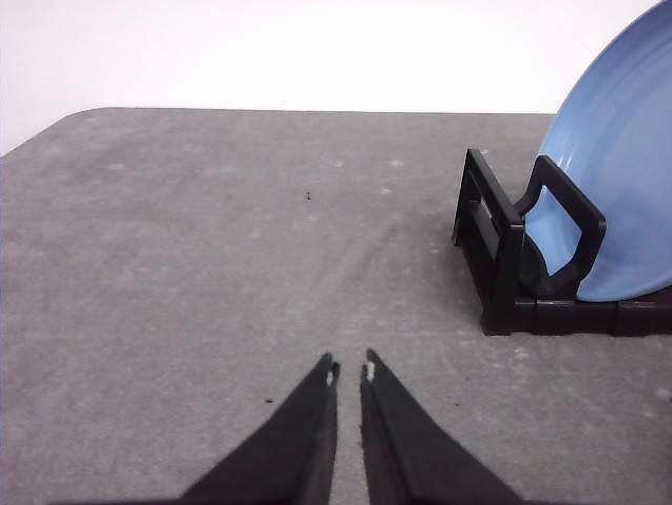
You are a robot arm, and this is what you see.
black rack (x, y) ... (516, 264)
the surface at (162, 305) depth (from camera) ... 32.9 cm
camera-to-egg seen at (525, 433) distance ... no egg in this image
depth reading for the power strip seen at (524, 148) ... not found
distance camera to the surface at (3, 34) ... 67.5 cm
